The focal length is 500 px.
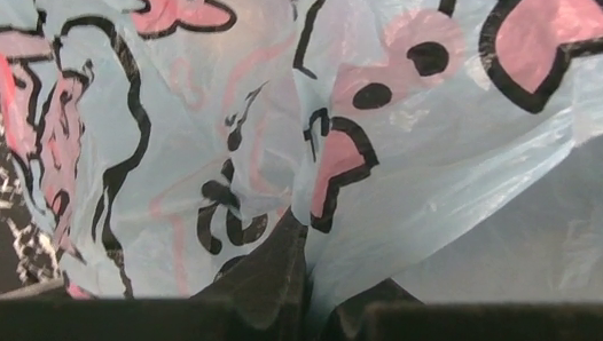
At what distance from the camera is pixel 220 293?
8.3 centimetres

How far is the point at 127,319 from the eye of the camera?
34mm

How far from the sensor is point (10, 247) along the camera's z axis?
38.2 centimetres

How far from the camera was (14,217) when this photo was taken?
367 millimetres

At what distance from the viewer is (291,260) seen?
98 mm

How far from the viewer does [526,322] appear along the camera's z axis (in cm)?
3.3

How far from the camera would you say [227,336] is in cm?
4.2

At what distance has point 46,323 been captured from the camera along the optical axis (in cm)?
3.4

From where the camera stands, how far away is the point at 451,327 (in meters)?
0.033
